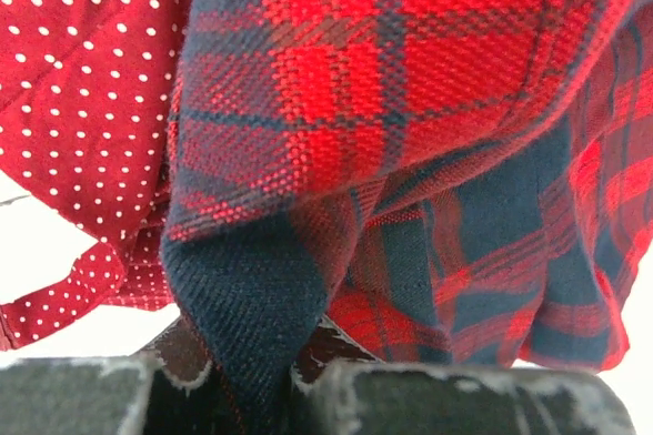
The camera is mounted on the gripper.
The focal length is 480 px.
**Would you need to slide right to line up with the skirt at (x=404, y=104)?**
yes

